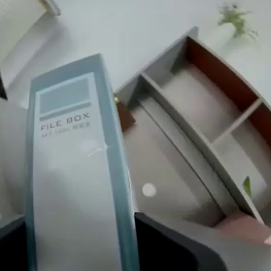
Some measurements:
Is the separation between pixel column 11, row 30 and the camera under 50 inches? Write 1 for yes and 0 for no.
1
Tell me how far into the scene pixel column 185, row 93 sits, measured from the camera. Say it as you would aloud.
twenty-three inches
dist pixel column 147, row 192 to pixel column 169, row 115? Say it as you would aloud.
eleven inches
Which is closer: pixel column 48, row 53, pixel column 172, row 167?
pixel column 172, row 167
